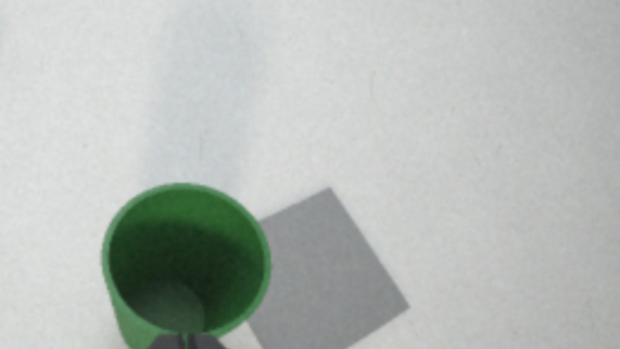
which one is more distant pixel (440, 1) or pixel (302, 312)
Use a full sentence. Of pixel (440, 1) and pixel (302, 312), the one with the larger depth is pixel (440, 1).
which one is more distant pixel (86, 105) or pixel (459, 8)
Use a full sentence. Of pixel (86, 105) and pixel (459, 8), the one with the larger depth is pixel (459, 8).
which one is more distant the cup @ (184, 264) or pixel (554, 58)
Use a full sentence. Of the cup @ (184, 264) and pixel (554, 58), the one with the larger depth is pixel (554, 58).
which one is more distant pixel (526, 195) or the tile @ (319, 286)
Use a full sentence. Of pixel (526, 195) and the tile @ (319, 286), the one with the larger depth is pixel (526, 195).
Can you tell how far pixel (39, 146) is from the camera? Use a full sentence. In this image, the depth of pixel (39, 146) is roughly 0.35 meters.
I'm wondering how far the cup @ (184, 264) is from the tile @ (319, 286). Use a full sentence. The vector from the tile @ (319, 286) to the cup @ (184, 264) has a length of 0.09 meters.
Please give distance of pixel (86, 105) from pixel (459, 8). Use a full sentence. The actual distance between pixel (86, 105) and pixel (459, 8) is close to 0.36 meters.
